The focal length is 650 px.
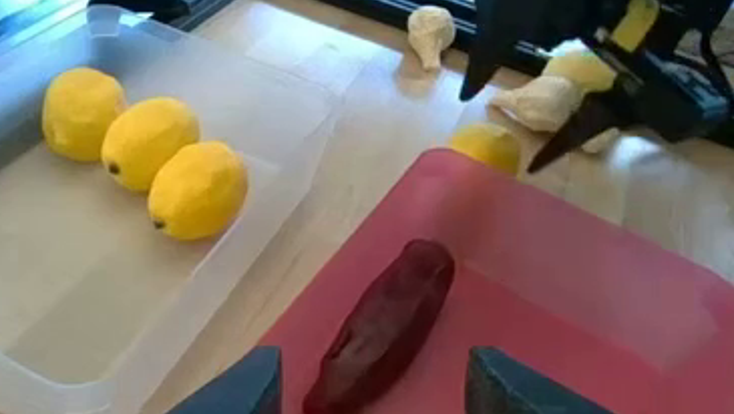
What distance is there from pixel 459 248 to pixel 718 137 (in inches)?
12.90

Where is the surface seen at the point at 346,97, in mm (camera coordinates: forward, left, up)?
(534, 17, 87)

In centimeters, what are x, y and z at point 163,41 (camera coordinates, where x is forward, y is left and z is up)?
(43.7, 13.7, 11.1)

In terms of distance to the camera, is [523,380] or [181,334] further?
[181,334]

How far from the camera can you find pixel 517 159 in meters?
0.478

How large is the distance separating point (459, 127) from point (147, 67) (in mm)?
243

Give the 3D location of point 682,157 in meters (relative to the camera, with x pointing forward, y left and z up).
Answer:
(0.571, -0.263, 0.040)

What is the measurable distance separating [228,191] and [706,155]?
0.426 meters

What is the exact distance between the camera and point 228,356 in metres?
0.326

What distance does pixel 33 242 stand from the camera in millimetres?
350

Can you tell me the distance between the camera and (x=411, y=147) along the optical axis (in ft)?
1.645

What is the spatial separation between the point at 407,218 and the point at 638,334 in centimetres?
14.8

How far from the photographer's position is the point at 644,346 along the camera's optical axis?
382mm

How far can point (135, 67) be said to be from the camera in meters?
0.453

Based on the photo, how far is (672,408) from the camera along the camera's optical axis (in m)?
0.352

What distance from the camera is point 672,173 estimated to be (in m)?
0.550

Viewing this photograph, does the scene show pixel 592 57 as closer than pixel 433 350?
No

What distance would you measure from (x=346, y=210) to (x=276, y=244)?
0.060 metres

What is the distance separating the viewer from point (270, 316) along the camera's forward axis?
0.354 metres

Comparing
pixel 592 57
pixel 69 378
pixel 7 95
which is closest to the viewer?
pixel 69 378

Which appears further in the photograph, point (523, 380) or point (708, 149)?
point (708, 149)

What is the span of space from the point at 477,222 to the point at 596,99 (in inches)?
3.73

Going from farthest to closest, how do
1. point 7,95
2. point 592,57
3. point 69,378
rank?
point 592,57
point 7,95
point 69,378
